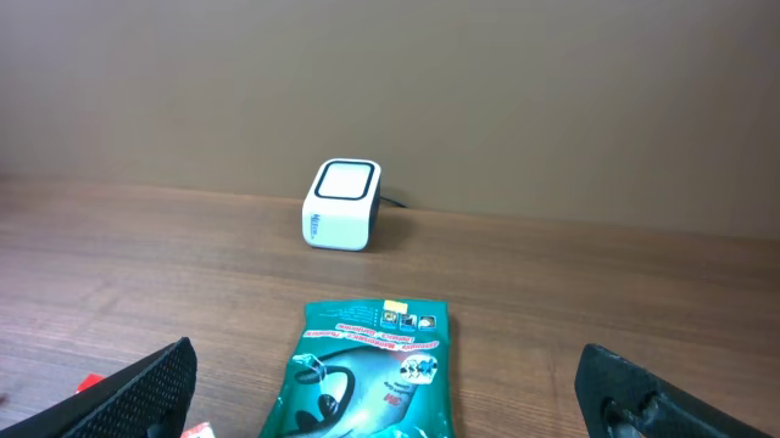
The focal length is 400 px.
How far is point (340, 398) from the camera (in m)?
0.286
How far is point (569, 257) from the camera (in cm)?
50.3
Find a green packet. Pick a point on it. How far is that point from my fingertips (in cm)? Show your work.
Where the fingertips would meet: at (385, 362), depth ≈ 9.5 cm
Green packet: at (367, 376), depth ≈ 30.5 cm
Forward = object depth − fingertip depth = 30.5 − 9.5 = 21.0 cm
Right of the fingertips ≈ -1.4 cm
Down from the fingertips ≈ 8.8 cm
Distance = √(forward² + right² + down²) = √(21.0² + (-1.4)² + 8.8²) = 22.8 cm
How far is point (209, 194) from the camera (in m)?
0.699
